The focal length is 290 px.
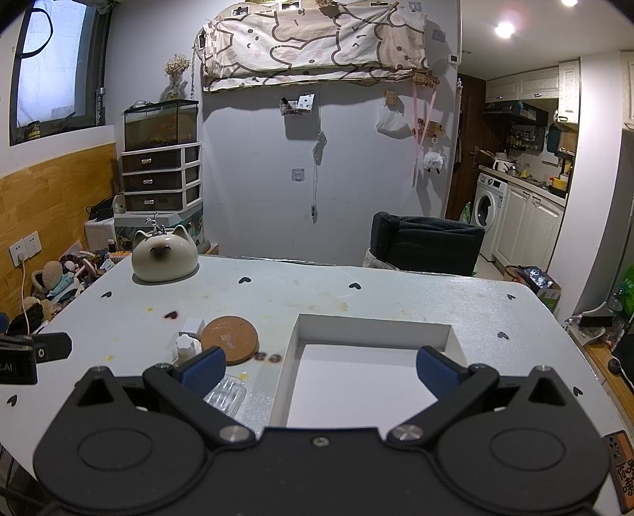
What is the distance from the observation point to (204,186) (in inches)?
51.14

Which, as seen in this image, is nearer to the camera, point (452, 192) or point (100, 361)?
point (100, 361)

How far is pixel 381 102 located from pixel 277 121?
0.45 metres

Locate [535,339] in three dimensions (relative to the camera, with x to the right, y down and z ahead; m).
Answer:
(0.459, 0.139, 0.512)

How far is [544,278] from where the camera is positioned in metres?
1.57

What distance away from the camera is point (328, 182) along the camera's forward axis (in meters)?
1.25

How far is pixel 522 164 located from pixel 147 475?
3568 mm

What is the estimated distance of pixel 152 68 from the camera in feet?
3.24

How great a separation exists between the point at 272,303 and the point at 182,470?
1.859 feet

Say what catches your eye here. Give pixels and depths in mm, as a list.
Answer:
- shallow white cardboard box (301, 329): 497 mm

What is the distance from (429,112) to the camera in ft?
3.43

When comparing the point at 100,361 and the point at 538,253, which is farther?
the point at 538,253

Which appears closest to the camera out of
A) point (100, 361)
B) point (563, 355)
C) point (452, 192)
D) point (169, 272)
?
point (100, 361)

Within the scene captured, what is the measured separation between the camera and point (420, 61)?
89.6 cm

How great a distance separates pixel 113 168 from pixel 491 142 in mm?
3621

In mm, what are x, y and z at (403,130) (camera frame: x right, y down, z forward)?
(335, -609, 1105)

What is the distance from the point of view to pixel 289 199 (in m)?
1.30

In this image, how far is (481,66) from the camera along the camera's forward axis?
2.04 m
